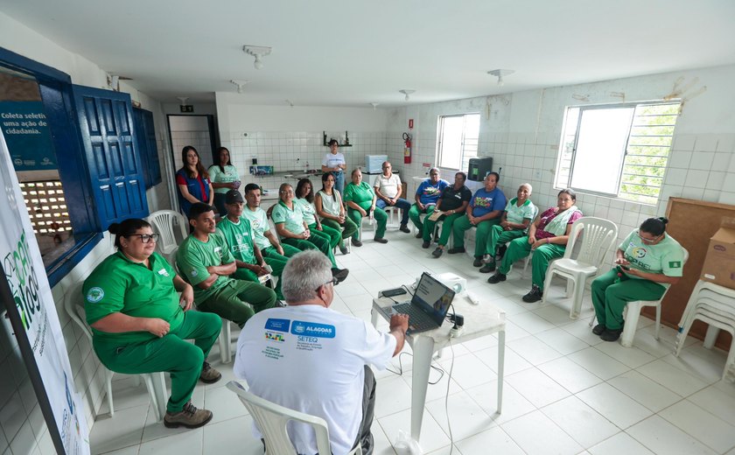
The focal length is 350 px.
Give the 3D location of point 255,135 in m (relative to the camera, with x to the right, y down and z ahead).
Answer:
(-2.23, -1.84, 6.91)

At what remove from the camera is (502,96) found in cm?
491

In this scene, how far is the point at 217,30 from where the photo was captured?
2.04 meters

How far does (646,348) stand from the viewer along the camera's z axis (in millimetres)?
2785

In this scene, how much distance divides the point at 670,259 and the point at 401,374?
2212mm

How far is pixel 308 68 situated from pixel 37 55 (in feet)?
6.19

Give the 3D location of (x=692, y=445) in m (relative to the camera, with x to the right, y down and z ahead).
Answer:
(1.81, 1.21, 1.92)

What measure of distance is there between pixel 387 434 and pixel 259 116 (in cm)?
635

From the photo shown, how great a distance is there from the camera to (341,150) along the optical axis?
7746 mm

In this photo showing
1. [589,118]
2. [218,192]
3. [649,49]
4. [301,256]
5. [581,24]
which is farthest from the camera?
[218,192]

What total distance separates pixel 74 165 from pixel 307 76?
2.20m

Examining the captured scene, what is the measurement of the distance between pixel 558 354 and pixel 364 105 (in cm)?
587

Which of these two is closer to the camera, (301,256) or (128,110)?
(301,256)

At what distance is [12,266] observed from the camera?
1017mm

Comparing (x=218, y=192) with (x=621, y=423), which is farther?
(x=218, y=192)

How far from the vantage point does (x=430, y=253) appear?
4961 mm

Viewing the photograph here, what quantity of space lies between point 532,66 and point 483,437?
9.19ft

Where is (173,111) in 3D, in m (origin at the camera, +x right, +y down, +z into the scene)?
(-4.33, -2.59, 7.73)

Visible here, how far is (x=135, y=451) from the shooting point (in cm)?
185

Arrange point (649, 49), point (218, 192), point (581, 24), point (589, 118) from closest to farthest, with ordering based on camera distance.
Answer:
point (581, 24)
point (649, 49)
point (589, 118)
point (218, 192)

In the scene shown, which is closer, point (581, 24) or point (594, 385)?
point (581, 24)

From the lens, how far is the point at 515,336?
295 centimetres

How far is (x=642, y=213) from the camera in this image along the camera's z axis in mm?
3410
